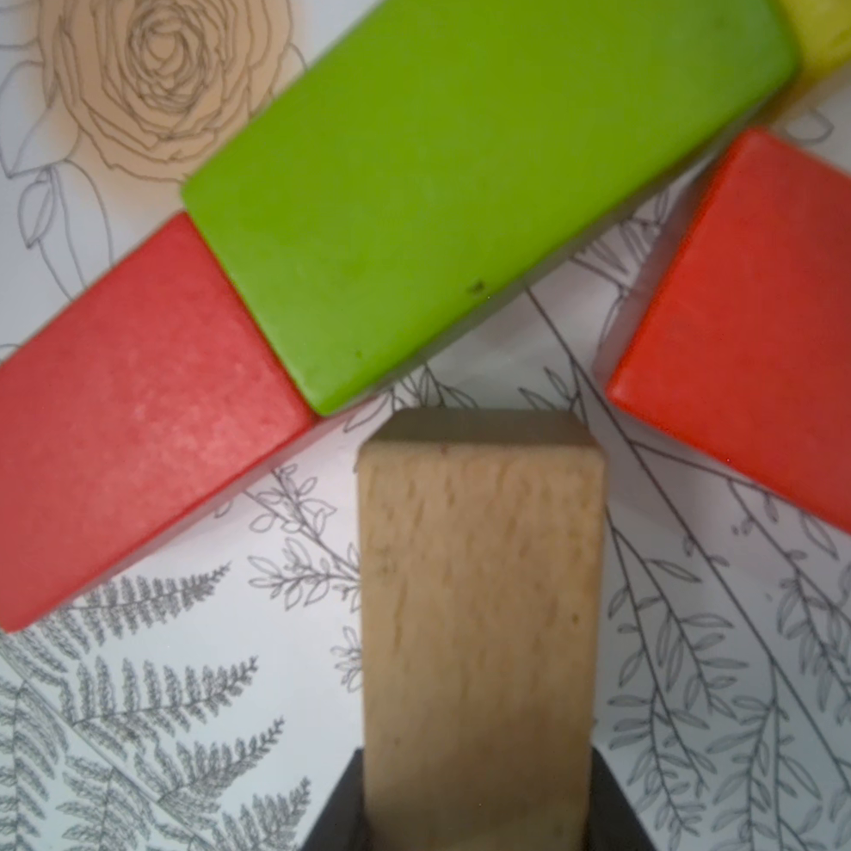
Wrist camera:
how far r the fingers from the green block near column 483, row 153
roughly 8.7 centimeters
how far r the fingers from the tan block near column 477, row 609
roughly 4.4 centimeters
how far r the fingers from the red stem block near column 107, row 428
roughly 7.3 centimeters
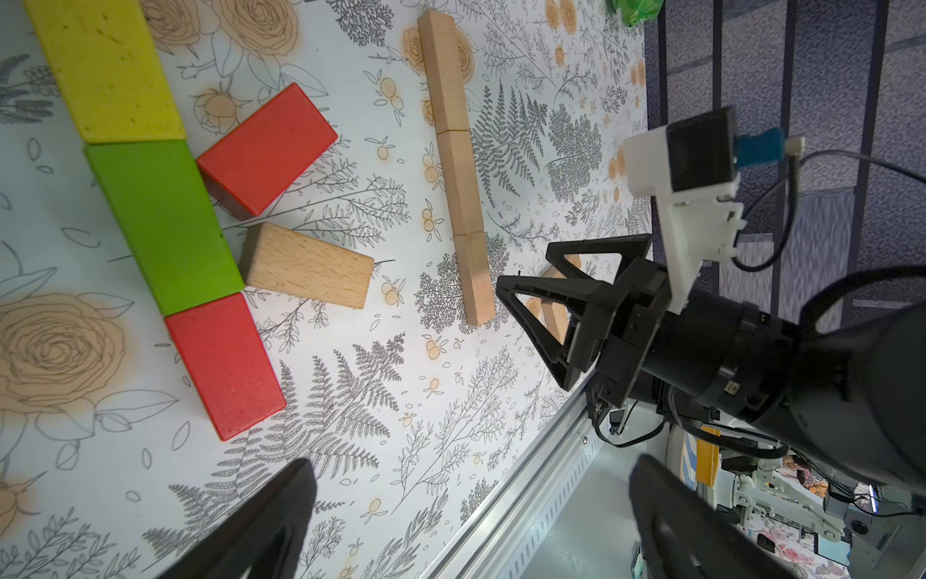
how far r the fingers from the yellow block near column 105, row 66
roughly 17.8 centimeters
